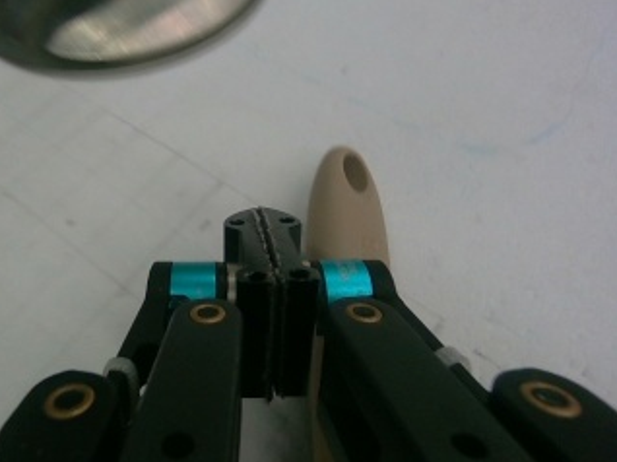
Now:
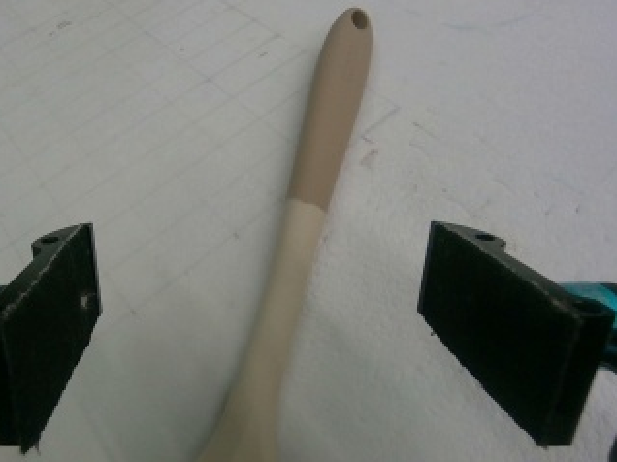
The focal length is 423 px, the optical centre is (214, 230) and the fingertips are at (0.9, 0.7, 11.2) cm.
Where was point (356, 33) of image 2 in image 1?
[357, 200]
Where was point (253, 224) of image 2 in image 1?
out of view
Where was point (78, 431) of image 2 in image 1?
out of view
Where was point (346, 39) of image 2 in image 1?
[348, 210]
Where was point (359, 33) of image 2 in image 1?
[362, 200]
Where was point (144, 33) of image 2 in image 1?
[2, 194]
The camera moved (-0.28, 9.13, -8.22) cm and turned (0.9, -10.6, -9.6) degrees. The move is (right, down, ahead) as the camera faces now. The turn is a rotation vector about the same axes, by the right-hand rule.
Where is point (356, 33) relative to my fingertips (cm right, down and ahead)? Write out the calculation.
Match in image 1: (357, 200)
Lens distortion: small
Corrected for the turn = (357, 200) rotated by (-0.9, 10.6, 9.6) degrees = (454, 238)
Shift in y = 238 − 33 = 205 px
Pixels from centre = 238 − 230 = 8 px
Depth = (focal length × move down − pixels from centre × move ahead) / shift = (423 × 9.13 − 8 × (-8.22)) / 205 = (3861.99 − (-65.76)) / 205 = 3927.75 / 205 = 19.2 cm
Right of the camera = (x − centre x) × depth / focal length = (356 − 214) × 19.2 / 423 = 6.4 cm
Down from the camera = (y − centre y) × depth / focal length = (33 − 230) × 19.2 / 423 = -8.9 cm
From the fingertips = (right, down, depth) − fingertips = (6.4, -8.9, 19.2) − (0.9, 0.7, 11.2) = (5.5, -9.6, 8.0) cm
Would the fingertips close on that exact spot? no
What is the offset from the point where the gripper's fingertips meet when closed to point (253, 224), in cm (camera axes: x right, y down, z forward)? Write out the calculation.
Match in image 1: out of view, so can't triangulate
Estimated depth ≈ 16.3 cm
Right of the camera = (x − centre x) × depth / focal length = (253 − 214) × 16.3 / 423 = 1.5 cm
Down from the camera = (y − centre y) × depth / focal length = (224 − 230) × 16.3 / 423 = -0.2 cm
From the fingertips = (right, down, depth) − fingertips = (1.5, -0.2, 16.3) − (0.9, 0.7, 11.2) = (0.6, -0.9, 5.1) cm
Would the fingertips close on that exact spot? no
